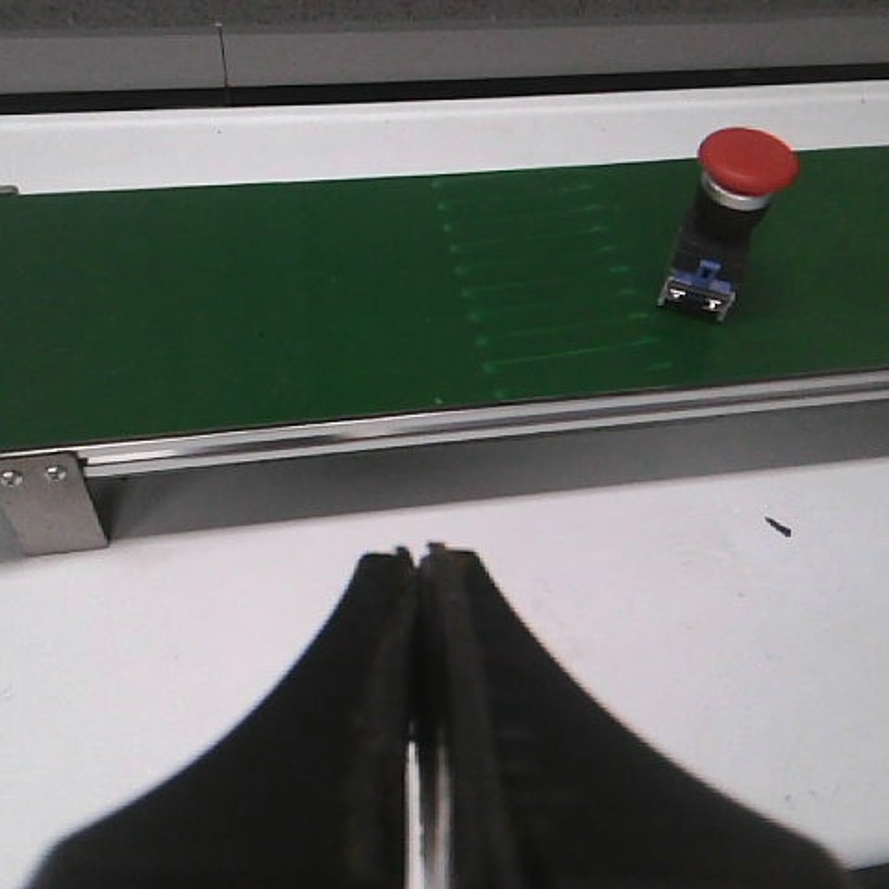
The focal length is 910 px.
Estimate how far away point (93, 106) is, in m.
0.583
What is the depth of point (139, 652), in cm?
36.2
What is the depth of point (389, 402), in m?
0.362
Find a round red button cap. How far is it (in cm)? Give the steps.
Position in the image: (751, 162)
Opposite edges: (701, 162), (797, 162)
Size in the image = 797 - 701 = 96 px
True size ≈ 3.8 cm
Distance = focal length × true size / size in the image = 910 × 3.8 / 96 = 36.0 cm
